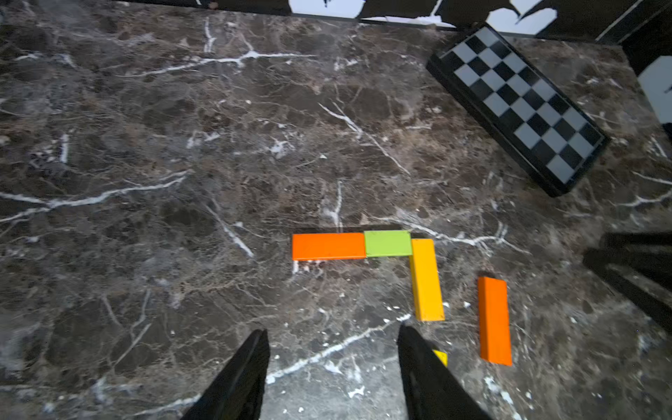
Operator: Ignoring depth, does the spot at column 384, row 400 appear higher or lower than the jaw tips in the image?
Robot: Lower
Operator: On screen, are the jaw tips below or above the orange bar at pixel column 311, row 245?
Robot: Below
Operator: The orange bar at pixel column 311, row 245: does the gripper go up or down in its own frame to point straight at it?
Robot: Down
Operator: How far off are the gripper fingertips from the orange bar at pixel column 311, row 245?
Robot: 7.5in
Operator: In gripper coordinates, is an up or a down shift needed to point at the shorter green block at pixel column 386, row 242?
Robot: Down
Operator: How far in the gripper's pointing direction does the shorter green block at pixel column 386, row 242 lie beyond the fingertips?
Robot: 7.1in
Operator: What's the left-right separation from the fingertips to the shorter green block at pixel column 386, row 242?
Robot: Right by 2.8in
